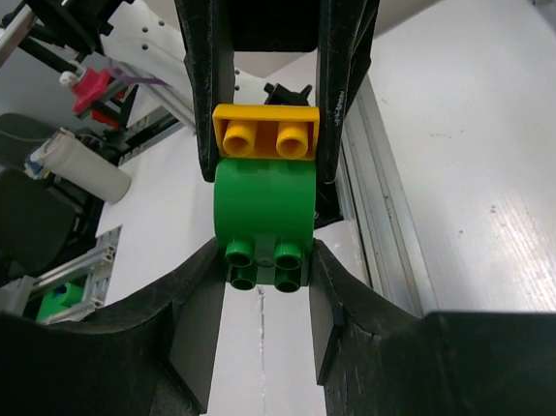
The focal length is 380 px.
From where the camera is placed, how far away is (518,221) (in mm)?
378

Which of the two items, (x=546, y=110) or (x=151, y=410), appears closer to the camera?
(x=151, y=410)

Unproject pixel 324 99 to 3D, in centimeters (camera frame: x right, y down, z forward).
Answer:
(1.4, -3.4, 11.7)

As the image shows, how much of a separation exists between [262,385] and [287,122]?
41.3cm

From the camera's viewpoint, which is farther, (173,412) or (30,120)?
(30,120)

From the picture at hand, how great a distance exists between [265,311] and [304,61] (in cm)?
47.4

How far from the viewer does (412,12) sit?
0.656 m

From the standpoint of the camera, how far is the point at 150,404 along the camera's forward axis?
0.070m

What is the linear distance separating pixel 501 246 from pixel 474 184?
80 mm

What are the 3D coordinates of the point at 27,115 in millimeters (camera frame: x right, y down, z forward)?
(-1585, -586, 2379)

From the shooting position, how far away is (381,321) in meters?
0.071

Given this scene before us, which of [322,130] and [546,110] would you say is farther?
[546,110]

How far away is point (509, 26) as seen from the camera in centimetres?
50.0

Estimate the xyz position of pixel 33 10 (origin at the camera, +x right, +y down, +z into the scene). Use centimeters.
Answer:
(-25.6, -20.7, 38.9)

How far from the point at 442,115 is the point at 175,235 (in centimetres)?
47.9

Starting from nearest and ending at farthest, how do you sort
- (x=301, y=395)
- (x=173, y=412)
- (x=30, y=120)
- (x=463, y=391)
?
(x=463, y=391), (x=173, y=412), (x=301, y=395), (x=30, y=120)

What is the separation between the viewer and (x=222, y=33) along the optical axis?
0.123 m

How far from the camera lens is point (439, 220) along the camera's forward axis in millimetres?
427

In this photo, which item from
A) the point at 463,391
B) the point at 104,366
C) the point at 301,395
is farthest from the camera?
the point at 301,395

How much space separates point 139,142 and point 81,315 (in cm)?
48.2

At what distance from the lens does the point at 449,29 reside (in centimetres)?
56.1

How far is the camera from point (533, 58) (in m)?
0.457

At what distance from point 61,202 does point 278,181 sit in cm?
224.1
